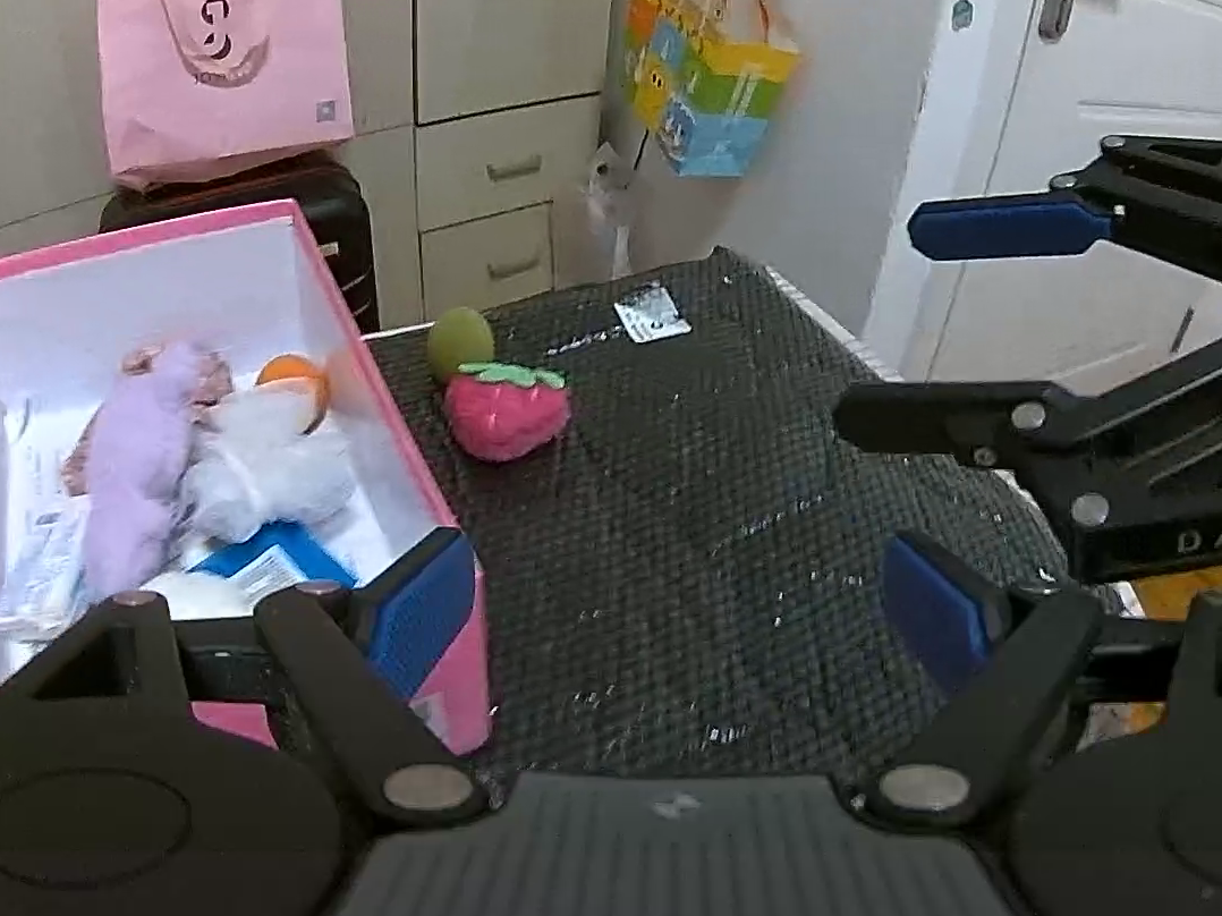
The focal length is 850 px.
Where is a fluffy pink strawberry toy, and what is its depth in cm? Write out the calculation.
Pixel: (499, 409)
Opposite edges: (446, 412), (569, 412)
Span in the image = 569 - 446 = 123 px
Actual span: about 6.5 cm
Depth = focal length * actual span / span in the image = 850 * 6.5 / 123 = 44.9 cm
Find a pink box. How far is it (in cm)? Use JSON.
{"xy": [33, 333], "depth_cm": 36.8}
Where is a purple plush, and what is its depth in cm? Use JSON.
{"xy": [139, 430], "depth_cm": 31.2}
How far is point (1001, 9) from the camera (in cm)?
83.9
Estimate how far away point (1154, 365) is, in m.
1.545
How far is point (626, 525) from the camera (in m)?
0.415
